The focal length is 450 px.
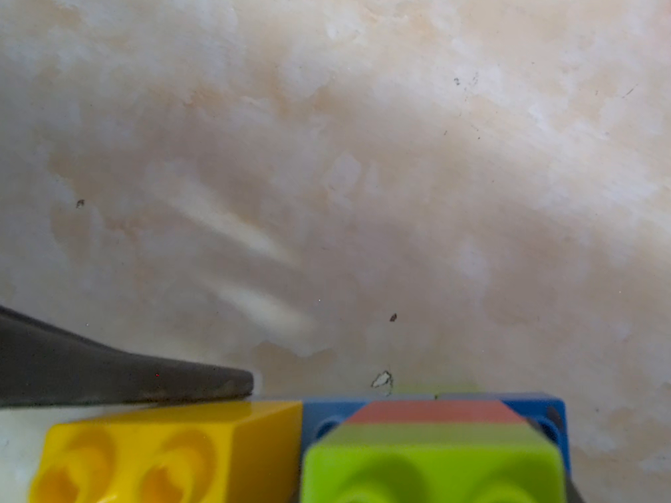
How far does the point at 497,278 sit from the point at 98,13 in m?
0.221

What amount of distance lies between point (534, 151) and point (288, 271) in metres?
0.111

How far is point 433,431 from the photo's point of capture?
6.2cm

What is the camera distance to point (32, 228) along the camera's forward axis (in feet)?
0.709

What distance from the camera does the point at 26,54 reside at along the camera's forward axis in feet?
0.778

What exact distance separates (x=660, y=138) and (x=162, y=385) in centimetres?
19.2

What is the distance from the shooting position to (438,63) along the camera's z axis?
191 mm

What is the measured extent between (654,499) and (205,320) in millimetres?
172

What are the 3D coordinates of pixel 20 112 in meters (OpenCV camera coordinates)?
(-0.136, -0.060, 0.231)

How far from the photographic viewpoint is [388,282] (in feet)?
0.583

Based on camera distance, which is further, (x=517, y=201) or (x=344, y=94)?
(x=344, y=94)

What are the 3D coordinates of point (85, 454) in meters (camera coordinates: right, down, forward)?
(-0.038, 0.030, 0.087)

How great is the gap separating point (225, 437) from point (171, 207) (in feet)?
0.456

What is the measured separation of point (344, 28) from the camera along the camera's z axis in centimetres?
20.5

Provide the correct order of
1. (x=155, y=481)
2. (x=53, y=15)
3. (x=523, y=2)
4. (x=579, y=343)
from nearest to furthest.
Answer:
(x=155, y=481)
(x=579, y=343)
(x=523, y=2)
(x=53, y=15)

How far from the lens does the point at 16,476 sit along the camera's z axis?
7.70 inches

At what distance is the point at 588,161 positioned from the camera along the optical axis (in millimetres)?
167

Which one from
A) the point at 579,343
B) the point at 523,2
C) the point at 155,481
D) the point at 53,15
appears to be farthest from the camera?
the point at 53,15

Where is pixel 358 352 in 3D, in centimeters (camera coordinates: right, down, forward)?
(1.0, 3.5, 17.5)

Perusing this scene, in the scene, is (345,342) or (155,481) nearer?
(155,481)

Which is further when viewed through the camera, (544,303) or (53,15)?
(53,15)

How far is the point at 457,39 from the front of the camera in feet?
0.627

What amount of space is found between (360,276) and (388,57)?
94 mm
